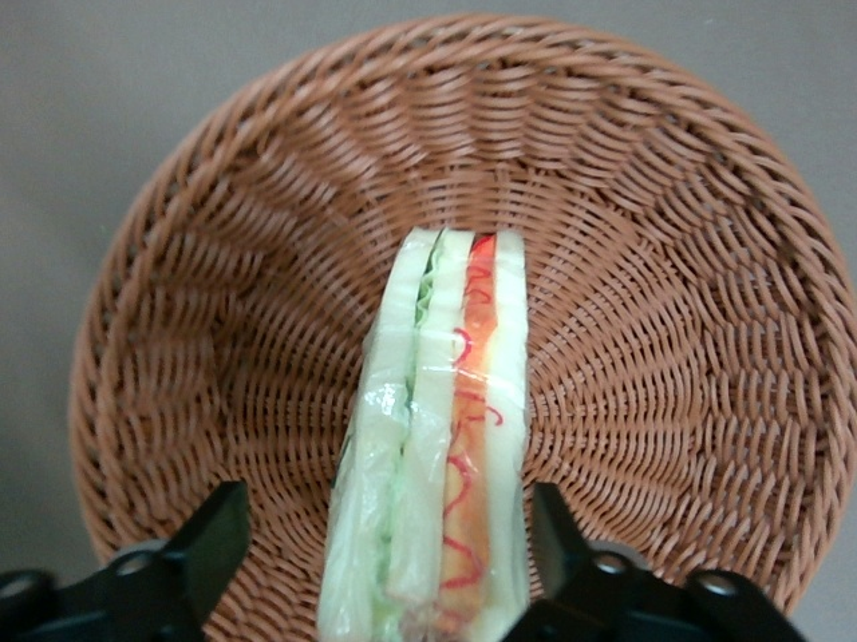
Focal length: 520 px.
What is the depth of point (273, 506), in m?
0.233
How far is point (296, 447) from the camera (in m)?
0.232
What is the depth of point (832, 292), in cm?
19.2
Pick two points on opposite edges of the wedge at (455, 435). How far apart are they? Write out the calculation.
Actual span ≈ 5.3 cm
Edge pixels: (346, 435), (526, 435)
Apparent span = 526 - 346 = 180 px
